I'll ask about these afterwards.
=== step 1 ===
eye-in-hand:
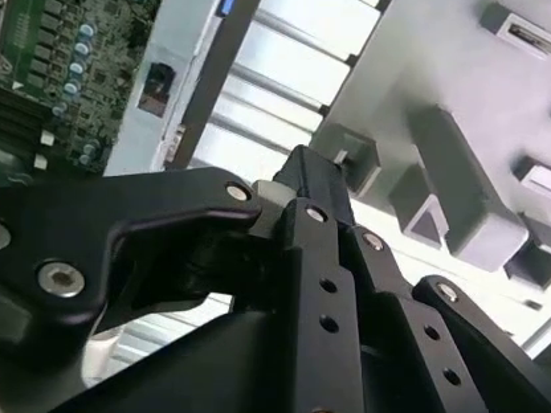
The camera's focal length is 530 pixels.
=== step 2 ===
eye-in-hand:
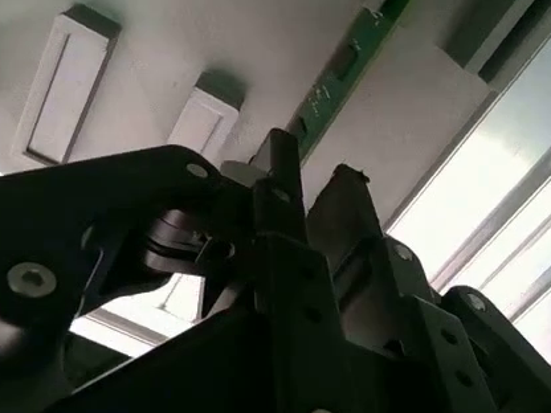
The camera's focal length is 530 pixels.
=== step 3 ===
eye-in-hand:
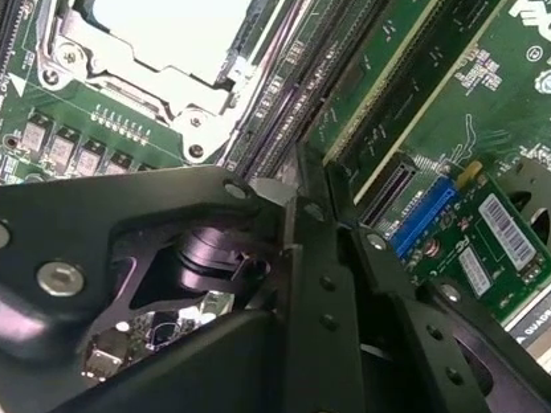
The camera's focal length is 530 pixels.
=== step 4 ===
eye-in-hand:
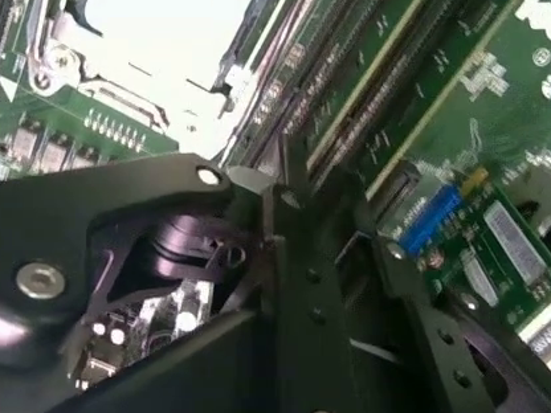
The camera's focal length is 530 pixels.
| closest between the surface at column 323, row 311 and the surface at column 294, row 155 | surface at column 323, row 311 |
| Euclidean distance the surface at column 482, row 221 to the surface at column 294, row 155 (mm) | 63 |
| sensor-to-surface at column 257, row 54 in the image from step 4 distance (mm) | 165 |
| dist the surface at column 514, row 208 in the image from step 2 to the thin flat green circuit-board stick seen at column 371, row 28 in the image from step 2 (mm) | 103 |
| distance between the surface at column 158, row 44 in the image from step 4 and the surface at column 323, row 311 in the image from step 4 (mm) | 109 |
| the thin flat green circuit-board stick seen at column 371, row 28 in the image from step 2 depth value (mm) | 160 |
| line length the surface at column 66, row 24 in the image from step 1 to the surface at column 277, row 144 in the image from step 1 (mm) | 160 |
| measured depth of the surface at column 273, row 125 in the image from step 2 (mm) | 191 |
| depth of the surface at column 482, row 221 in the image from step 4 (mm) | 164 |
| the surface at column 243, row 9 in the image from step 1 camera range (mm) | 318 |
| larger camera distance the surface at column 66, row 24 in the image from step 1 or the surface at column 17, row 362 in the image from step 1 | surface at column 66, row 24 in the image from step 1 |
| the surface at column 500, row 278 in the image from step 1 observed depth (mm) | 445 |
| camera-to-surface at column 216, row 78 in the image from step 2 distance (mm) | 183 |
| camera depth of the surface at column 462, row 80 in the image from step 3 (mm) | 178 |
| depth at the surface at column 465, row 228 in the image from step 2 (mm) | 219 |
